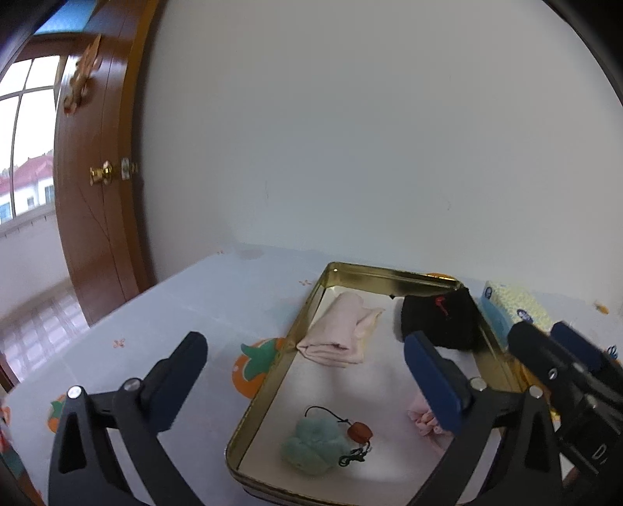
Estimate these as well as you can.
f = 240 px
> Give me the depth of the gold tin @ (273,374). Measure in m.
0.155 m or so.
> What's the range from the camera to the green plush charm @ (312,444)? Measure in m.
The green plush charm @ (312,444) sits about 0.119 m away.
> Would you say the point at (405,264) or the point at (373,313) is farther from the camera?
I think the point at (405,264).
> Given the point at (137,200) and the point at (123,317), return the one farther from the camera.
I think the point at (137,200).
> Could you estimate how far the point at (281,271) is from the camera? Measure in m.
I'd estimate 0.412 m.
> Tell me the distance from the viewpoint to the point at (403,218). Measure in m.
Approximately 0.414 m.
